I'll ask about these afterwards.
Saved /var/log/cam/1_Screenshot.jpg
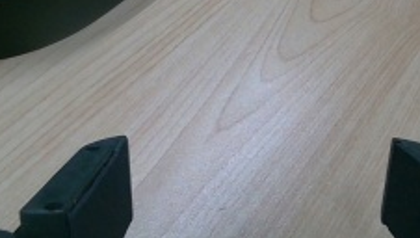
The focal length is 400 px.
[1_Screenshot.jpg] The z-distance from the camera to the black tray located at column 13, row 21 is 7 in.
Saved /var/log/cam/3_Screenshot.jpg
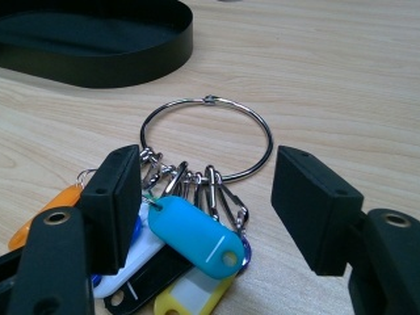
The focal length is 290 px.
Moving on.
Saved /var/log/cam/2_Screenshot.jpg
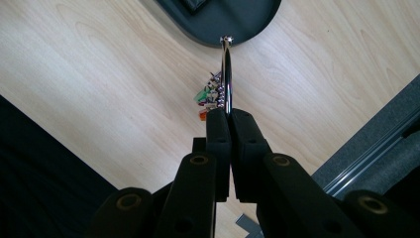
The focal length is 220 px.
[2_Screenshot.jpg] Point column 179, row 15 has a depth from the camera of 11 in.
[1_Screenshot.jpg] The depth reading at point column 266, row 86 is 7 in.
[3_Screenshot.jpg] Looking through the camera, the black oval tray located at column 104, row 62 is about 9 in away.
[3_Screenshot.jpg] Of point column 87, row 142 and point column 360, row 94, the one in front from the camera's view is point column 87, row 142.
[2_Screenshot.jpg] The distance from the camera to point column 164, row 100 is 12 in.
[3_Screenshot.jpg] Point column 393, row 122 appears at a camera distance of 8 in.
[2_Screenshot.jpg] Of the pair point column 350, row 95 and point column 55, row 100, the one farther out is point column 350, row 95.
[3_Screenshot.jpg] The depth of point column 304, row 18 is 14 in.
